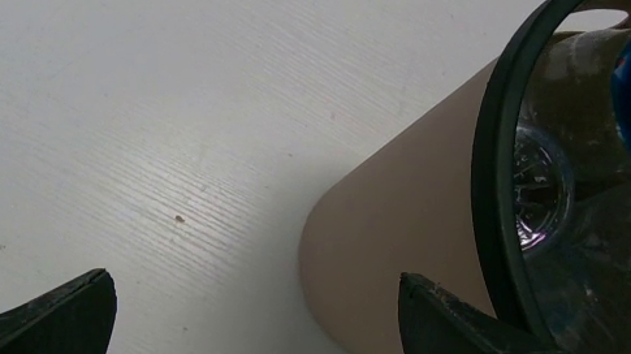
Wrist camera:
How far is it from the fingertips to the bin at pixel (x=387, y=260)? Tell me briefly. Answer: Right now, the bin at pixel (x=387, y=260) is 0.127 m from the gripper tips.
